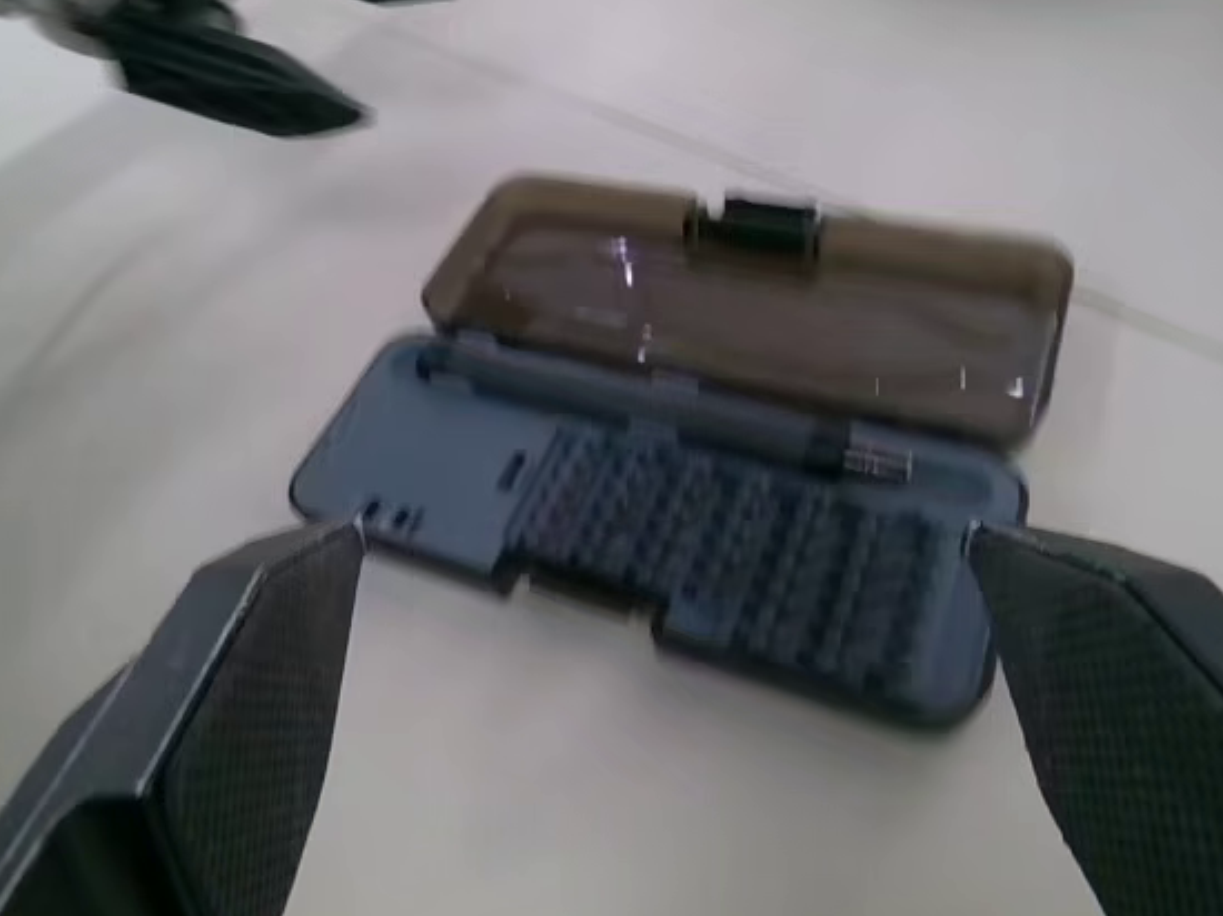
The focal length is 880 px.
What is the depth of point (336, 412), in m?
0.295
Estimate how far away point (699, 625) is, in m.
0.224
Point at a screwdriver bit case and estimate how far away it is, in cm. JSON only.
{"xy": [737, 423], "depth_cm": 25.9}
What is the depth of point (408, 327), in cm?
33.4
